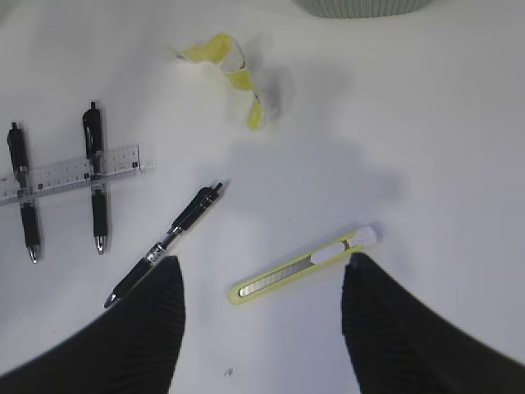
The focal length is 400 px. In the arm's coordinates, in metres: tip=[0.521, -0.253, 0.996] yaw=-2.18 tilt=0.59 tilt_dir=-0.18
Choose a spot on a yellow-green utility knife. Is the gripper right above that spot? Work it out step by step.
Yellow-green utility knife: pixel (303, 266)
Going straight down, the gripper lands at: (324, 238)
Gap right in the picture: about -0.016 m
Gap up in the picture: about -0.021 m
Picture right, in the arm's axes = (cos(yaw), sin(yaw)) = (cos(-2.18), sin(-2.18)) = (-0.572, -0.820)
Picture up, in the arm's axes = (-sin(yaw), cos(yaw)) = (0.820, -0.572)
Move = gap right * picture right + gap up * picture up = -0.016 * (-0.572, -0.820) + (-0.021) * (0.820, -0.572) = (-0.008, 0.025) m
New position = tip + move = (0.521, -0.253) + (-0.008, 0.025) = (0.513, -0.228) m
Distance to move = sqrt((-0.008)^2 + 0.025^2) = 0.026 m
Lined up (within 0.02 m)? 0.026 >= 0.02, so no
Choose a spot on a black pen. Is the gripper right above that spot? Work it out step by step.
Black pen: pixel (164, 244)
Going straight down, the gripper lands at: (324, 238)
Gap right in the picture: about -0.137 m
Gap up in the picture: about -0.004 m
Picture right, in the arm's axes = (cos(yaw), sin(yaw)) = (cos(-2.18), sin(-2.18)) = (-0.572, -0.820)
Picture up, in the arm's axes = (-sin(yaw), cos(yaw)) = (0.820, -0.572)
Move = gap right * picture right + gap up * picture up = -0.137 * (-0.572, -0.820) + (-0.004) * (0.820, -0.572) = (0.075, 0.115) m
New position = tip + move = (0.521, -0.253) + (0.075, 0.115) = (0.596, -0.138) m
Distance to move = sqrt(0.075^2 + 0.115^2) = 0.137 m
Lined up (within 0.02 m)? 0.137 >= 0.02, so no
